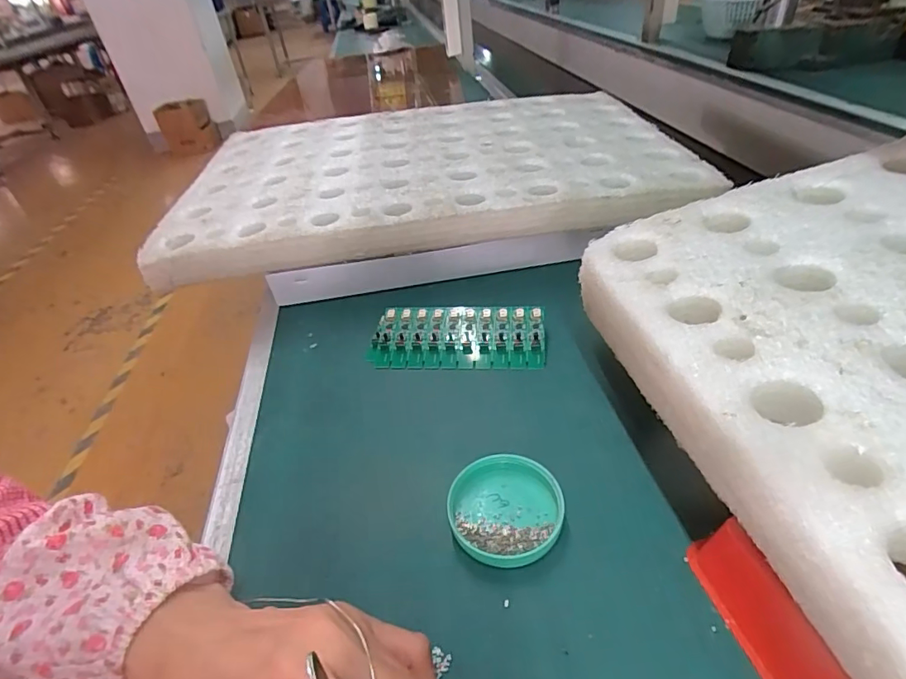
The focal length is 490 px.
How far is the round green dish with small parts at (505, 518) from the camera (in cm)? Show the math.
Edge pixels: (446, 511), (565, 511)
True size ≈ 6.9 cm
Size in pixels = 565 − 446 = 119 px
Depth = focal length × true size / size in pixels = 490 × 6.9 / 119 = 28.4 cm
